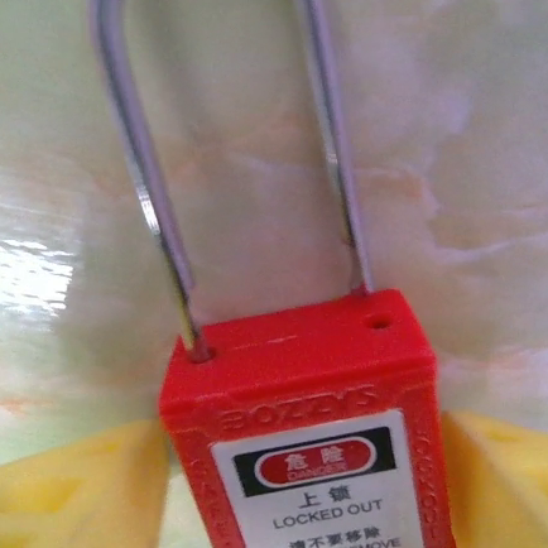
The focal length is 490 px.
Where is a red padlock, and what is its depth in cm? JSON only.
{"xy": [299, 412], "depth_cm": 7.0}
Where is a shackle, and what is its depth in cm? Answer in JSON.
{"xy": [120, 77], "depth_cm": 6.8}
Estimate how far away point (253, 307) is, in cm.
8.3
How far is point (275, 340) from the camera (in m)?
0.08
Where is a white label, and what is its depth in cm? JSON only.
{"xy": [328, 485], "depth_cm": 7.5}
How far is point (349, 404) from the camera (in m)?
0.07
